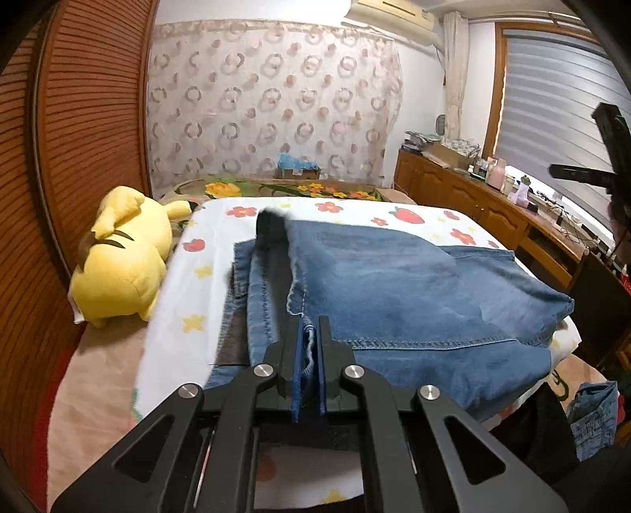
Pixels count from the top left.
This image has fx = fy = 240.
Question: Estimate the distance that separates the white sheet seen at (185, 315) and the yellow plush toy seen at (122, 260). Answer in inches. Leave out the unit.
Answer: 11.1

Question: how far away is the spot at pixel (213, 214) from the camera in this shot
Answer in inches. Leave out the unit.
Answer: 15.3

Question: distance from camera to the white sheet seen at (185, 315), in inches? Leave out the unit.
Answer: 8.4

